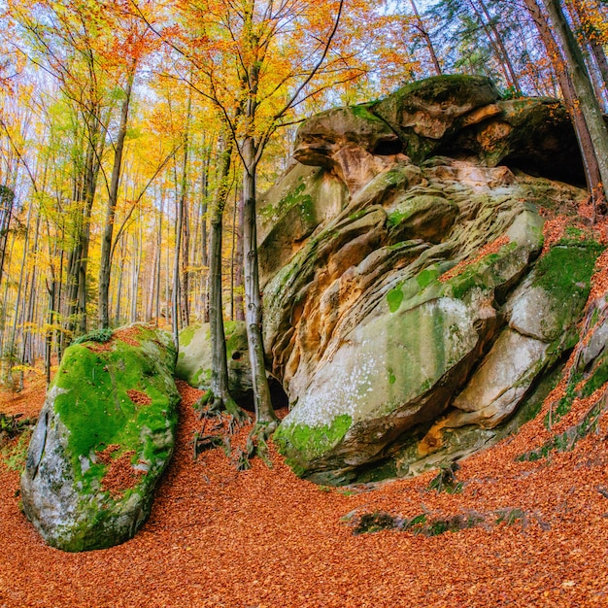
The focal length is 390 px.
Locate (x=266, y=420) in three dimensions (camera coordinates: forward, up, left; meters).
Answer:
(10.40, -3.06, 0.99)

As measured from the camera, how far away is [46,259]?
56.6 ft

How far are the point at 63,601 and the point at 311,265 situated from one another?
876 centimetres

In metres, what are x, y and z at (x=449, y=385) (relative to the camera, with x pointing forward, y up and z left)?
(7.92, -1.63, -2.92)

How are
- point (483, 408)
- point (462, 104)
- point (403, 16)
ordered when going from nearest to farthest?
point (483, 408) → point (462, 104) → point (403, 16)

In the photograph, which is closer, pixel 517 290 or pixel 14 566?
pixel 14 566

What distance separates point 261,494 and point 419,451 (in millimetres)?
3365

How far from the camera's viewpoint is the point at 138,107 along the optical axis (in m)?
13.9

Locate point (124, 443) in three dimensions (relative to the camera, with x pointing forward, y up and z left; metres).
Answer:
(8.09, -2.86, 3.68)

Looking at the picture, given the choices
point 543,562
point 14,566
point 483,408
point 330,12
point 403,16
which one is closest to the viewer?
point 543,562

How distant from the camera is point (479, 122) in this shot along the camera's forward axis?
41.0 ft

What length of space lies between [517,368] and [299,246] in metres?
8.18

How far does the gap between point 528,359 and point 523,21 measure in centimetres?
1482

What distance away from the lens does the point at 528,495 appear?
16.2 ft

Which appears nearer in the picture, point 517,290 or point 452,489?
point 452,489

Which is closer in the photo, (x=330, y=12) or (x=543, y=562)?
(x=543, y=562)

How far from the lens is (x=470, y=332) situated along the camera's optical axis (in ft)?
26.0

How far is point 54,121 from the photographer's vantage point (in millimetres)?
13578

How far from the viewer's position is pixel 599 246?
830 cm

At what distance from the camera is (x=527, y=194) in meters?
10.5

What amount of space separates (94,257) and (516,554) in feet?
84.8

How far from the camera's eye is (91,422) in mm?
8047

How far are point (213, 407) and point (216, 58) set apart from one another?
29.9ft
